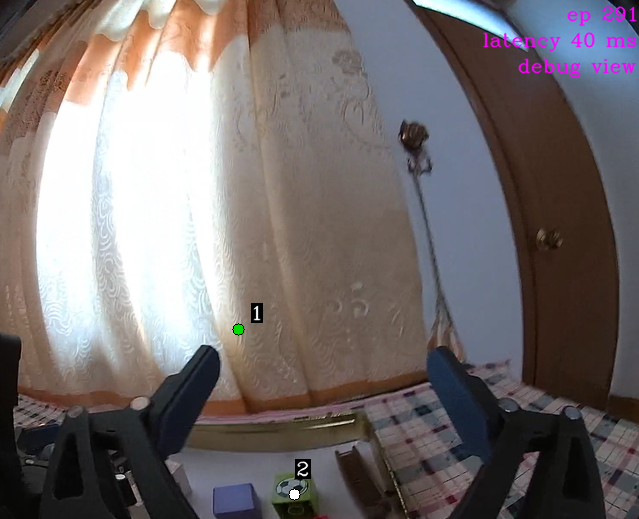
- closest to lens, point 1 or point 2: Point 2
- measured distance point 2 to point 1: 265 mm
